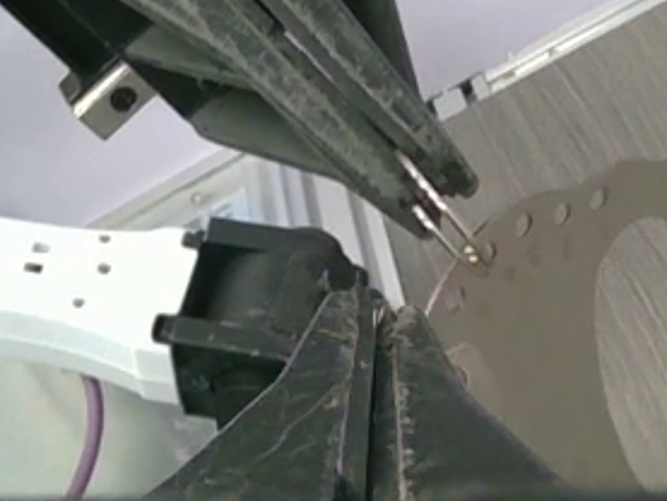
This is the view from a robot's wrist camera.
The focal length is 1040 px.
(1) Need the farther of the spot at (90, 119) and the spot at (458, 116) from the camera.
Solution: The spot at (458, 116)
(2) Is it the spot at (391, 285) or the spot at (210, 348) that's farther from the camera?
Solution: The spot at (391, 285)
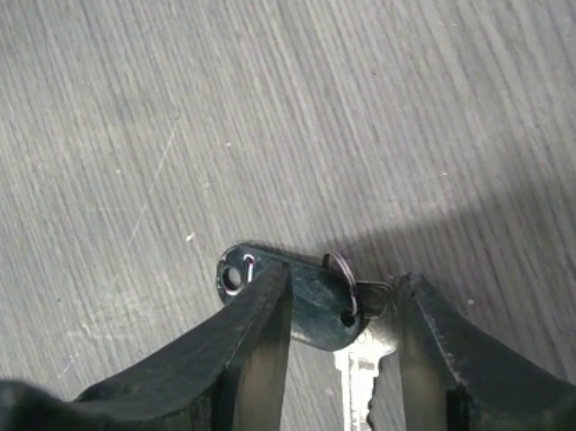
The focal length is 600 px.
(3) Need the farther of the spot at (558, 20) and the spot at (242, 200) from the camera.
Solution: The spot at (242, 200)
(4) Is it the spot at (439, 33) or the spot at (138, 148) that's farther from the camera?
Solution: The spot at (138, 148)
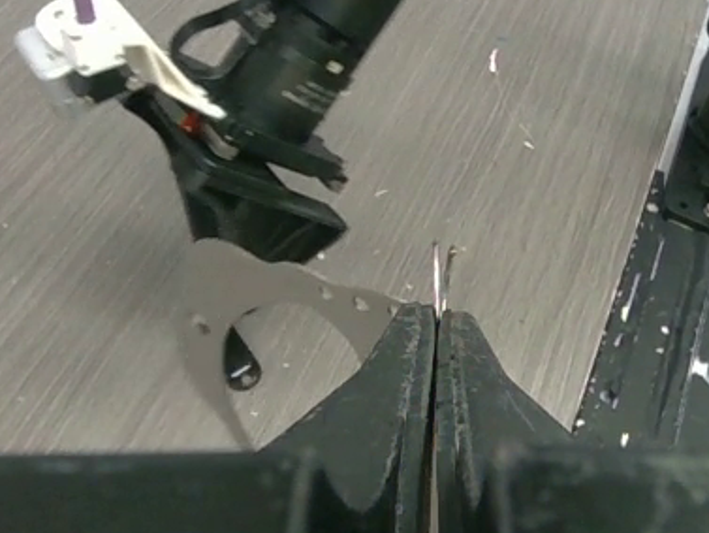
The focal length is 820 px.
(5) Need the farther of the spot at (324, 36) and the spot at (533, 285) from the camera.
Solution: The spot at (533, 285)
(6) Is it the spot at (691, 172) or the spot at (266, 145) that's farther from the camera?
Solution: The spot at (691, 172)
